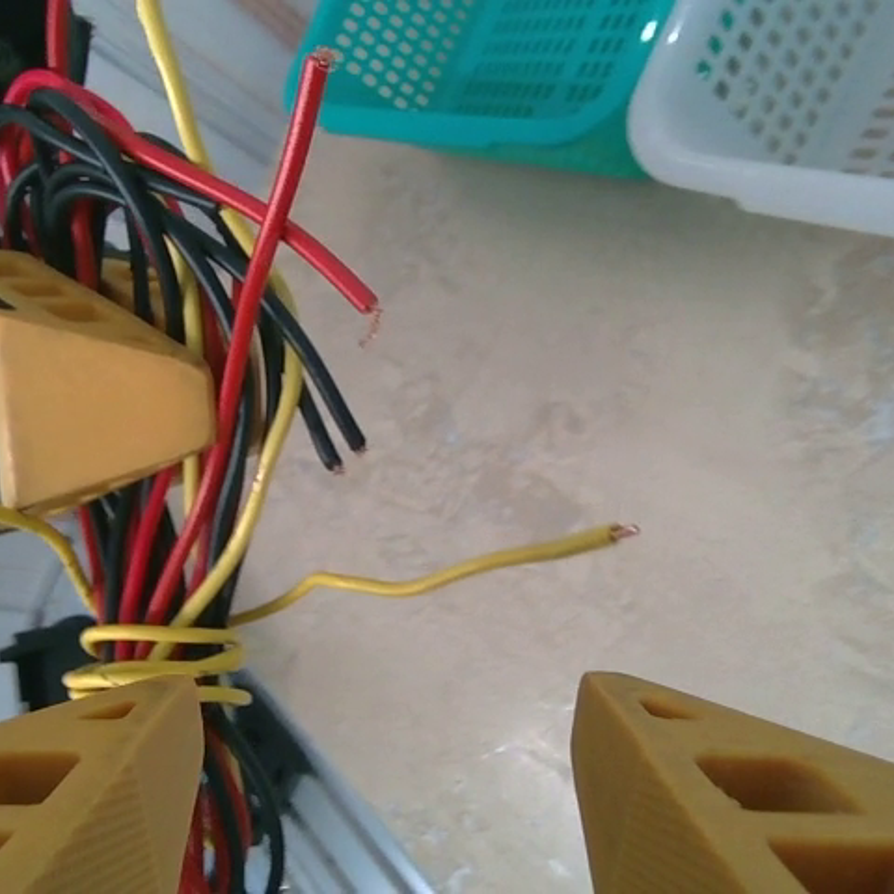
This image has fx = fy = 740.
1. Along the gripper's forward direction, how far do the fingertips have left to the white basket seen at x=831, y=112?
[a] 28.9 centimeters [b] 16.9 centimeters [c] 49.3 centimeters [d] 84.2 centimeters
[a]
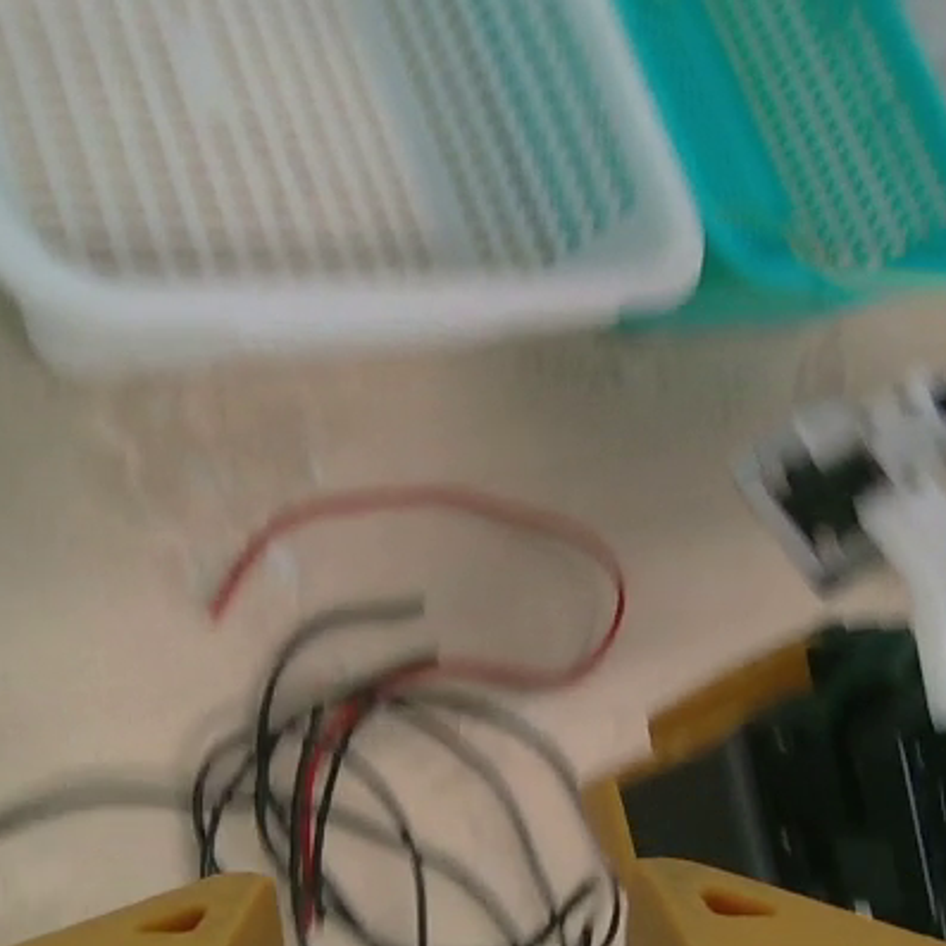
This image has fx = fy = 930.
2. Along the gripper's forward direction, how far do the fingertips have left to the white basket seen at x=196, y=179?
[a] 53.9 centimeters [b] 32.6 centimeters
[b]
